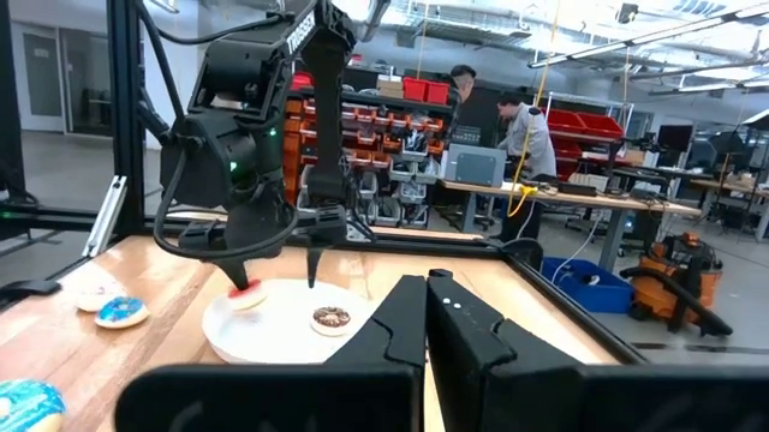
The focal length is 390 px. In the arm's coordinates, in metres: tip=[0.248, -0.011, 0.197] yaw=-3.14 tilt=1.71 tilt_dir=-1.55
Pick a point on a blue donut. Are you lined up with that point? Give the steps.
Blue donut: pixel (36, 400)
Going straight down, the gripper lands: below the picture
Error right in the picture ≈ -0.246 m
Error up in the picture ≈ 0.136 m
Picture right, in the arm's axes = (cos(yaw), sin(yaw)) = (cos(-3.14), sin(-3.14)) = (-1.000, -0.002)
Picture up, in the arm's axes = (-sin(yaw), cos(yaw)) = (0.002, -1.000)
Move = error right · picture right + error up · picture up = -0.246 · (-1.000, -0.002) + 0.136 · (0.002, -1.000) = (0.246, -0.136) m
New position = tip + move = (0.248, -0.011) + (0.246, -0.136) = (0.494, -0.147) m
Length of the move = √(0.246² + (-0.136)²) = 0.281 m
Lined up (within 0.02 m)? 0.281 ≥ 0.02, so no
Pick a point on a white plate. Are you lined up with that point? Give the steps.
White plate: pixel (260, 335)
Going straight down, the gripper lands: below the picture
Error right in the picture ≈ -0.132 m
Error up in the picture ≈ 0.281 m
Picture right, in the arm's axes = (cos(yaw), sin(yaw)) = (cos(-3.14), sin(-3.14)) = (-1.000, -0.002)
Picture up, in the arm's axes = (-sin(yaw), cos(yaw)) = (0.002, -1.000)
Move = error right · picture right + error up · picture up = -0.132 · (-1.000, -0.002) + 0.281 · (0.002, -1.000) = (0.133, -0.281) m
New position = tip + move = (0.248, -0.011) + (0.133, -0.281) = (0.381, -0.292) m
Length of the move = √(0.133² + (-0.281)²) = 0.311 m
Lined up (within 0.02 m)? 0.311 ≥ 0.02, so no
